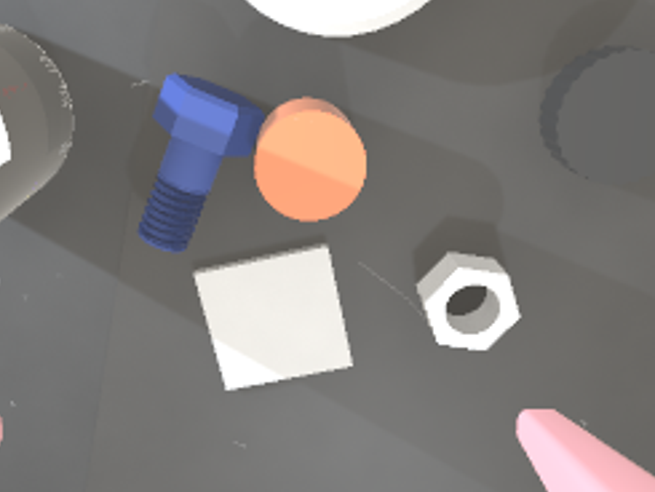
Operator: Is the bolt at (193,153) nearer the camera than the tile at (274,316), or is it the reverse?
Robot: The bolt.
Operator: Is the cylinder at (308,159) nearer the camera than the nut at (479,319), or is it the reverse?
Robot: The cylinder.
Operator: Is point (108,405) nearer the camera than point (463,30), or is it the reverse?
Robot: Point (463,30).
